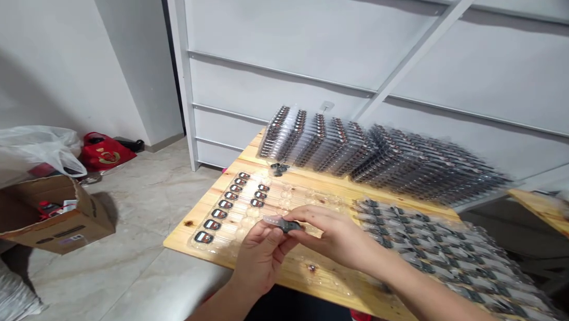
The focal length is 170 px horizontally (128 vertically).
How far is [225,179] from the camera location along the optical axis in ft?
1.516

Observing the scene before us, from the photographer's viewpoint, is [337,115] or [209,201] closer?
[209,201]

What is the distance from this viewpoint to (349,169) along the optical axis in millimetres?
621

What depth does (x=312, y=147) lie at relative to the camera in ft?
1.858

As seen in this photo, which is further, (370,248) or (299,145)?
(299,145)

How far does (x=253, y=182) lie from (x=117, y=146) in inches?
55.10

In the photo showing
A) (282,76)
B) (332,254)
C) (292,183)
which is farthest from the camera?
(282,76)

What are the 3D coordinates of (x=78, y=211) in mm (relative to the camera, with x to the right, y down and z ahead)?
(-870, 282, 543)

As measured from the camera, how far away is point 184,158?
1.589 m

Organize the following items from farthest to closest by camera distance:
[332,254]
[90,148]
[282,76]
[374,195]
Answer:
[90,148] > [282,76] > [374,195] > [332,254]

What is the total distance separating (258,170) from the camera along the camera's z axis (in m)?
0.537

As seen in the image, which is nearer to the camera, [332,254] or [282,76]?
[332,254]

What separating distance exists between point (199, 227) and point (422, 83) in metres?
1.193

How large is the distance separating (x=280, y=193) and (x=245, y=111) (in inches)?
28.46

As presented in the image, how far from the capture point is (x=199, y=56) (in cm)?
76.6

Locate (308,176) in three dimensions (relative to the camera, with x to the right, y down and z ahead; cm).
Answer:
(7.9, 7.5, 59.8)

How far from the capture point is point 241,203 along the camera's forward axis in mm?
398

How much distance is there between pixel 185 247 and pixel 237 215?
5.22 inches

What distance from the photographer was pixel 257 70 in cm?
83.7

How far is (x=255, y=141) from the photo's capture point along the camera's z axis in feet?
2.310

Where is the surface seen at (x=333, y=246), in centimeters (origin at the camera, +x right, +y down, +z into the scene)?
(5.6, 13.1, 19.5)

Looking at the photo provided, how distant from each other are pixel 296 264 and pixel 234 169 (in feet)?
1.155

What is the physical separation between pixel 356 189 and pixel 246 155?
1.389 feet
